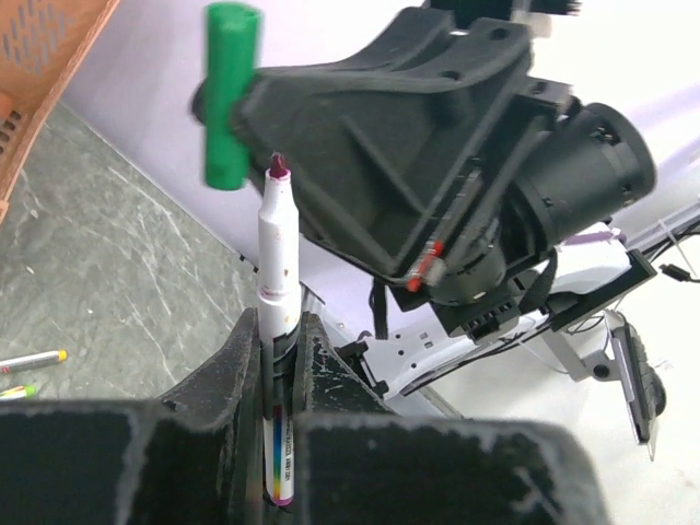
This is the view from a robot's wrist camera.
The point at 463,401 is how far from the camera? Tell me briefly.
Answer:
About 1128 mm.
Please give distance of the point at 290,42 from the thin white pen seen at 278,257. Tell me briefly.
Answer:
About 599 mm apart.
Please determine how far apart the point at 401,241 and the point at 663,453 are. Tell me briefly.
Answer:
About 1436 mm.
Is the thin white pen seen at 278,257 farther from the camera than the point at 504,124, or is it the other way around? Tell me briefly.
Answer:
The point at 504,124, I'd say.
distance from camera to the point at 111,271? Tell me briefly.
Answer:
Around 502 mm.
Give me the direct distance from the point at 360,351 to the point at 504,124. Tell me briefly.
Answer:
Looks like 348 mm.
